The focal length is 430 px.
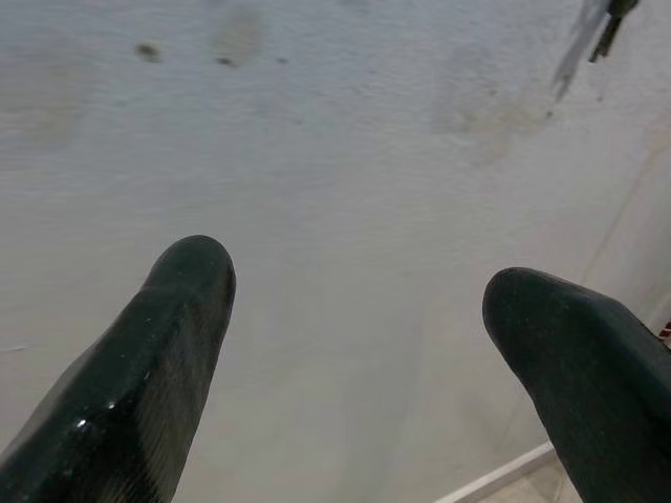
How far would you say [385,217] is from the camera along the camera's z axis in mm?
298

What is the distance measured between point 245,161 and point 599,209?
35.9 cm

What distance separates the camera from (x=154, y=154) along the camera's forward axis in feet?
0.684

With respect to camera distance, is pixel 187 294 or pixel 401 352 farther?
pixel 401 352

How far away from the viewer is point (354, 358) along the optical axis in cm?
37.5

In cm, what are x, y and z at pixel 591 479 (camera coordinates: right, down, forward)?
(4.2, 3.8, 6.9)

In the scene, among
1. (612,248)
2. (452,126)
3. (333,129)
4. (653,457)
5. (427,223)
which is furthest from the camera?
(612,248)

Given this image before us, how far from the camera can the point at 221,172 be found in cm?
22.8

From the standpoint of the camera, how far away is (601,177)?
1.263ft

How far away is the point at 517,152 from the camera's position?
1.051ft

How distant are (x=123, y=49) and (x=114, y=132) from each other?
0.121 ft

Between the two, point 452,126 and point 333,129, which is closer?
point 333,129

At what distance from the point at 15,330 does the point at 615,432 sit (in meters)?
0.274

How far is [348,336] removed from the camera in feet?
1.159

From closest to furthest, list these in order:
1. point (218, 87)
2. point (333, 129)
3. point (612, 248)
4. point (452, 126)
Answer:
point (218, 87) → point (333, 129) → point (452, 126) → point (612, 248)

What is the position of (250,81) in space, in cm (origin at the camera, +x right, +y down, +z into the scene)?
(-4.2, -8.3, 20.7)

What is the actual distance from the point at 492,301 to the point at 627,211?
0.434m

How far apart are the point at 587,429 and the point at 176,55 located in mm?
201

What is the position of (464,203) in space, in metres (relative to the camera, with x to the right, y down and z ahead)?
(0.099, -0.036, 0.325)

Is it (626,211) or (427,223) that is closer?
(427,223)

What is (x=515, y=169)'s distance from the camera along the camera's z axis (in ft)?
1.080

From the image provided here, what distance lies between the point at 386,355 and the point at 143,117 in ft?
0.941

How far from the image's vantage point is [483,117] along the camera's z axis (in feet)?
0.942
